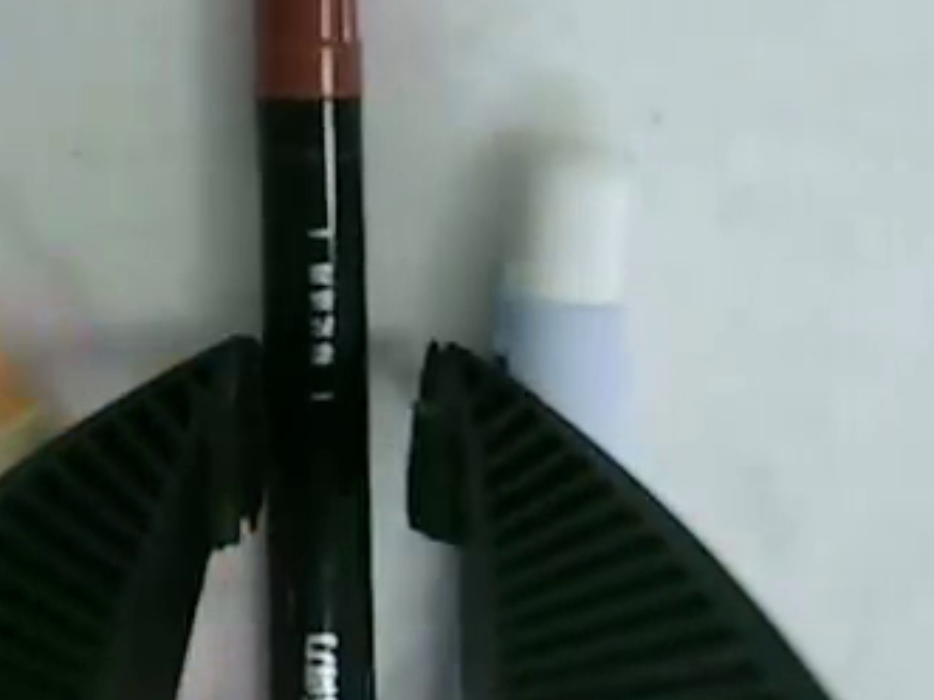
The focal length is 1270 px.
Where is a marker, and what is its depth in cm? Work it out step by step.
Pixel: (308, 201)
Opposite edges: (262, 332), (364, 331)
Size in the image = √((364 - 262)² + (332 - 331)²) = 102 px
Physical size ≈ 1.1 cm
Distance from the camera = focal length × physical size / size in the image = 1270 × 1.1 / 102 = 13.7 cm
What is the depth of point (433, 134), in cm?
14.7
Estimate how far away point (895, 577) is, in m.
0.158
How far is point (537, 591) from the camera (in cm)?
9.4
